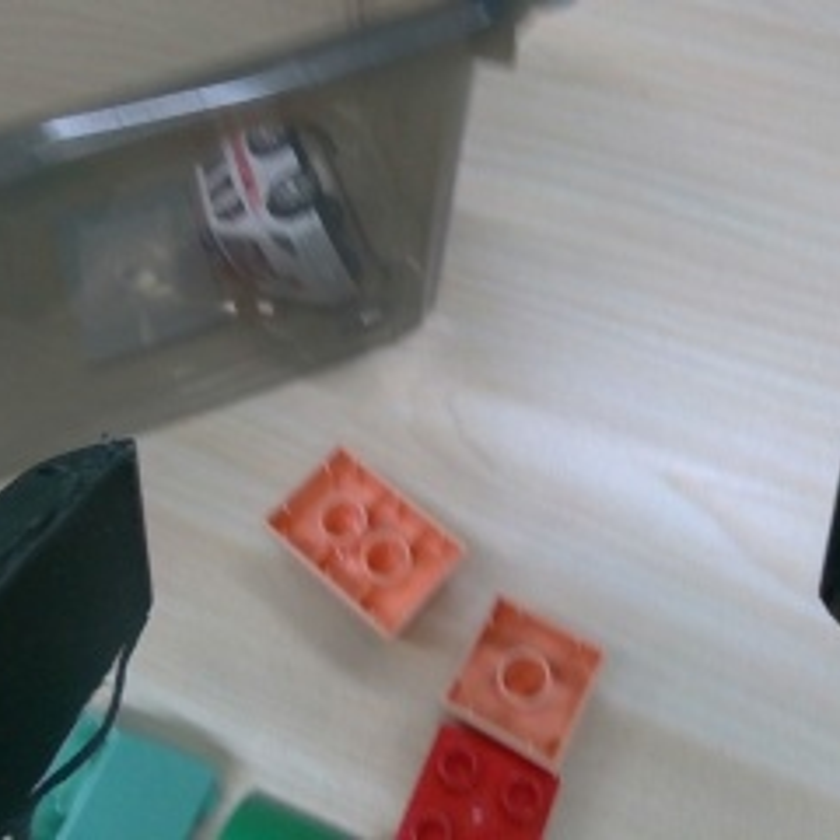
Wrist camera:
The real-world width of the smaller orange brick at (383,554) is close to 3.1 cm.
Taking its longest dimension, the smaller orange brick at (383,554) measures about 4.7 cm.
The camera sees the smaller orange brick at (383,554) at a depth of 20.6 cm.
